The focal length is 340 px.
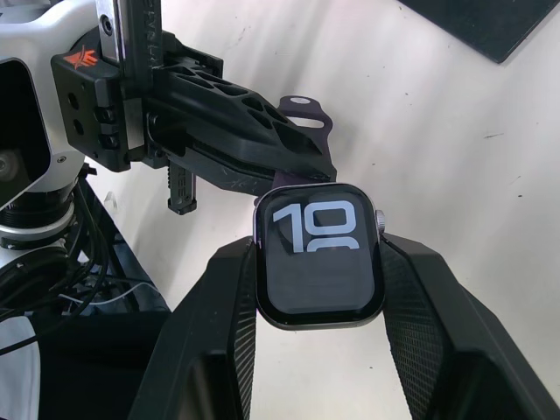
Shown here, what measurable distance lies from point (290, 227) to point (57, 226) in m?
0.228

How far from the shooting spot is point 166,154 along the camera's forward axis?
0.410 feet

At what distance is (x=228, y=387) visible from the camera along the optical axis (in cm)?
6.0

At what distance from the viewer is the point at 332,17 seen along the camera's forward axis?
8.32 inches

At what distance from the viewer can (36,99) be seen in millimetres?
116

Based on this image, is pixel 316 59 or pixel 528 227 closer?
pixel 528 227

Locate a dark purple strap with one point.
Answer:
[321, 136]

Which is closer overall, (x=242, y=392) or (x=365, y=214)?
(x=242, y=392)

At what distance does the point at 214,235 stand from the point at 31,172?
0.491 ft

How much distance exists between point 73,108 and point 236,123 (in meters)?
0.056

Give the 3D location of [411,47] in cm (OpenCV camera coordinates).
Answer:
(6.6, -8.2, 17.3)

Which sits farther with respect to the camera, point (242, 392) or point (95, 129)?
point (95, 129)

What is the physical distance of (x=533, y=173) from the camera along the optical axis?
0.132 metres

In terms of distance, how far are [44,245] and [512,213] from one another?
29.7cm

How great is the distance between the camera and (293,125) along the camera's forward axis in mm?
110

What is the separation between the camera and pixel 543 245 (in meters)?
0.127

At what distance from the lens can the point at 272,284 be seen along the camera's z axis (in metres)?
0.091

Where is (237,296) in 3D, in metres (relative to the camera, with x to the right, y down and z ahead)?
(-0.009, 0.017, 0.069)
